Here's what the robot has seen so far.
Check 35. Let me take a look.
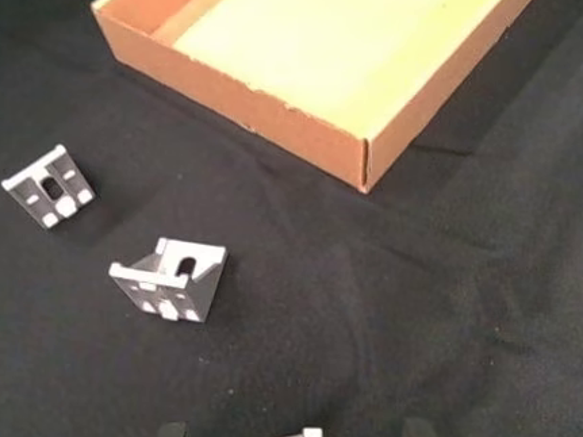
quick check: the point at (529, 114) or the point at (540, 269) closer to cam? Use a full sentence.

Of the two, the point at (529, 114) and the point at (540, 269), the one nearest the camera is the point at (540, 269).

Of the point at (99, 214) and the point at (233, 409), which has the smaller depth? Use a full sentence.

Measured from the camera, the closer of the point at (99, 214) and the point at (233, 409) is the point at (233, 409).

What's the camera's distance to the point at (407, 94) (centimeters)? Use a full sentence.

From the viewpoint of this photo, the point at (407, 94) is 26.1 cm away.

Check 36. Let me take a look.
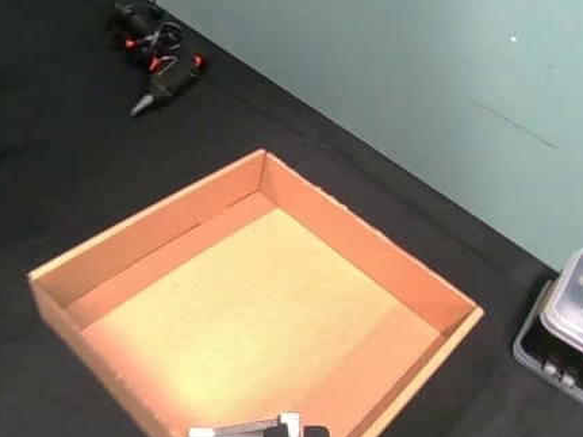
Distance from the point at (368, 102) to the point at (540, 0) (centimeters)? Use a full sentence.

The point at (540, 0) and the point at (368, 102) sit about 28.0 cm from each other.

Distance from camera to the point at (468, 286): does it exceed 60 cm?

No

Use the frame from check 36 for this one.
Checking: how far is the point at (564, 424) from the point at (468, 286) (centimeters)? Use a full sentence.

A straight line from the point at (564, 424) to the point at (468, 286) would be 11.6 cm long.

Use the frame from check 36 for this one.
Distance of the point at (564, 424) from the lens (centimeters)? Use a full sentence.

The point at (564, 424) is at a depth of 35.1 cm.

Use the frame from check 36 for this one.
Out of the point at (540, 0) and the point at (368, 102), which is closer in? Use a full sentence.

Checking the point at (540, 0) against the point at (368, 102), the one with less depth is the point at (540, 0).

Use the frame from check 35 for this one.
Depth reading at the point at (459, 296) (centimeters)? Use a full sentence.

The distance between the lens and the point at (459, 296) is 25.0 cm.

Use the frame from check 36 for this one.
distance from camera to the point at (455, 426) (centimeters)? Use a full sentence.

The camera is separated from the point at (455, 426) by 33.1 cm.

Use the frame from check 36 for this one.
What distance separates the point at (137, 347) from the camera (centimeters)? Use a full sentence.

The point at (137, 347) sits 32.1 cm from the camera.

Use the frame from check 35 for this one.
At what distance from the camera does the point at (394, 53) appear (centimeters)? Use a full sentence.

Along the camera's viewing axis, the point at (394, 53) is 33.6 cm out.

